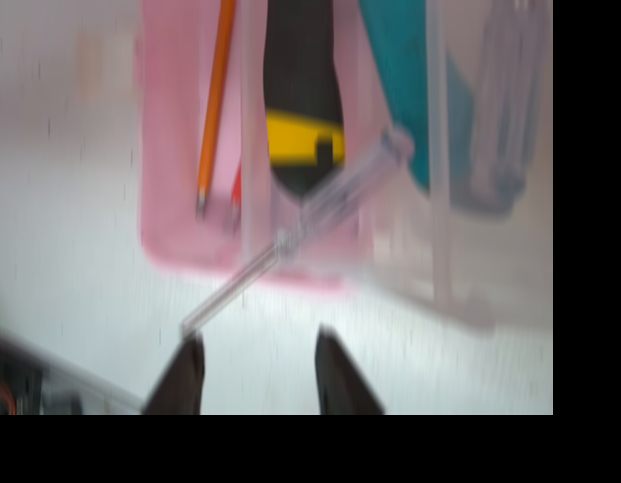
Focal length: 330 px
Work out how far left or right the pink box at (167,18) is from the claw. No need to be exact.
Looks like 63 mm left.
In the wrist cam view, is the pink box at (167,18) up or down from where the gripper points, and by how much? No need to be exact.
64 mm up relative to the gripper axis.
